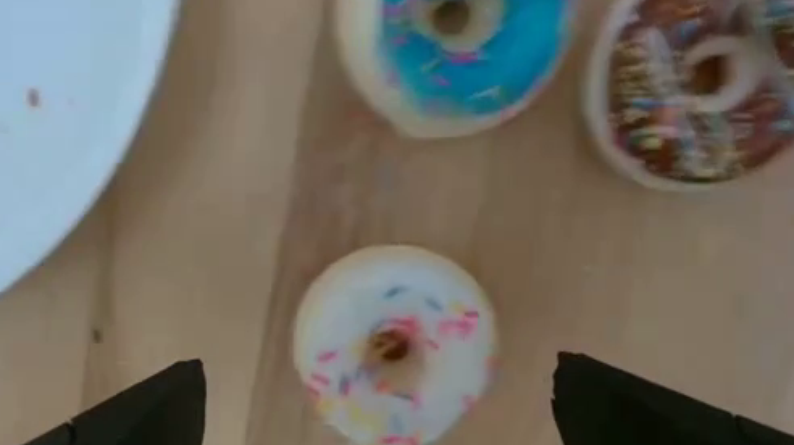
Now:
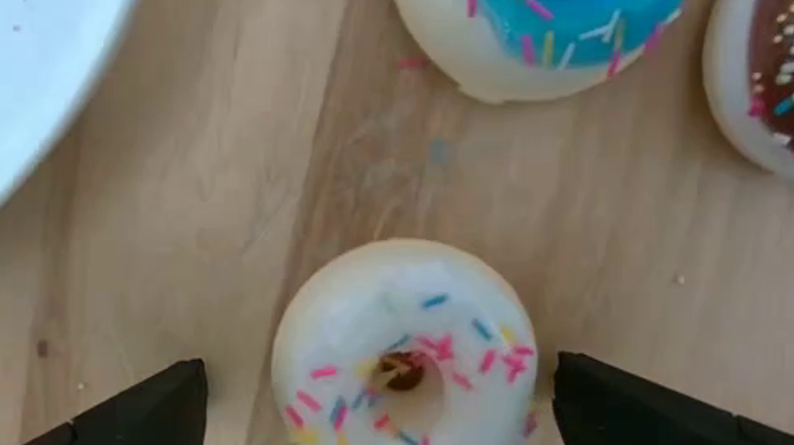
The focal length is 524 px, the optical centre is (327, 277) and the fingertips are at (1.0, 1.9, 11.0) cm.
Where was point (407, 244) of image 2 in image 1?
[385, 250]
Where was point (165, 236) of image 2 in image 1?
[186, 250]
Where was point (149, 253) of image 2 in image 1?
[175, 265]
